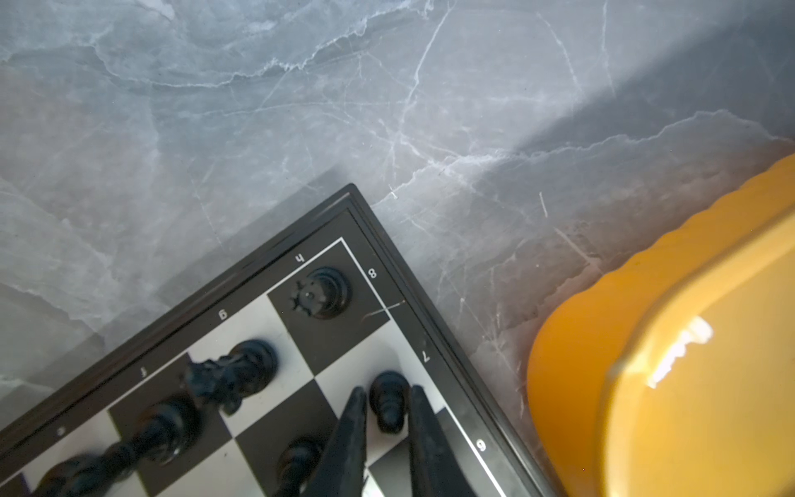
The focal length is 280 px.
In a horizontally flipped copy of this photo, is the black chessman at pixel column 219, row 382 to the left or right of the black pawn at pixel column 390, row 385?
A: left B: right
B
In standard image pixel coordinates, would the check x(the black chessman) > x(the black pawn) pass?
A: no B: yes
A
